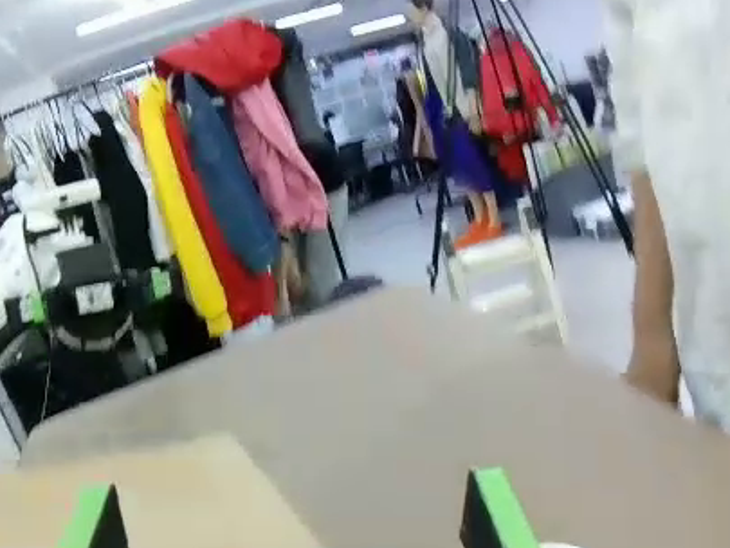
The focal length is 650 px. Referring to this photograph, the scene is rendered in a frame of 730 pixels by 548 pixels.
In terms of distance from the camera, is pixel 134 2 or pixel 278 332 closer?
pixel 278 332

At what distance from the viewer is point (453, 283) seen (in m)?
2.585

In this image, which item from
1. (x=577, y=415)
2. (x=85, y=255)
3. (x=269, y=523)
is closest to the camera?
(x=269, y=523)

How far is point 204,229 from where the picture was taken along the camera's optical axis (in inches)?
70.14

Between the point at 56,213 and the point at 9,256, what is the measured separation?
7.8 centimetres

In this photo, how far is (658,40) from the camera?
40.5 centimetres

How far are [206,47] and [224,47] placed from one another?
55 millimetres

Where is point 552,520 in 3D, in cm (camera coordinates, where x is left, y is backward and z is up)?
(-12.2, -38.2, -15.3)

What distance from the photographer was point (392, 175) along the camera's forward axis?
18.949 ft

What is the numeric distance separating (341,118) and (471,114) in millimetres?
2175

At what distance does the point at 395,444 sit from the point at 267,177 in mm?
1538

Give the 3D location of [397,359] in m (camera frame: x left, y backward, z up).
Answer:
(-0.036, -0.705, -0.092)

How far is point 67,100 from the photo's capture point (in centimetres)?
182.6

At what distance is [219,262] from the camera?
1.803m

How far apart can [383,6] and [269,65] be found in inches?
170.67

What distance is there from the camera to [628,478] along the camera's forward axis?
0.395 metres

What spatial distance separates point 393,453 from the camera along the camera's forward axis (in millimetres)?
522

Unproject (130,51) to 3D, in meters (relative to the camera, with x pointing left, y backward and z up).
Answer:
(2.151, -5.624, 2.121)

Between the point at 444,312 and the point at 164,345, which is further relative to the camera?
the point at 164,345

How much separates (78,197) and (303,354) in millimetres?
352

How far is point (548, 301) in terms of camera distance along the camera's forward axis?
2.426m

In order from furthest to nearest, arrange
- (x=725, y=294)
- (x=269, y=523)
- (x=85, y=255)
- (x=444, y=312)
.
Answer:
(x=444, y=312) > (x=85, y=255) > (x=725, y=294) > (x=269, y=523)

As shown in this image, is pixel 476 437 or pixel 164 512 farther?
pixel 476 437
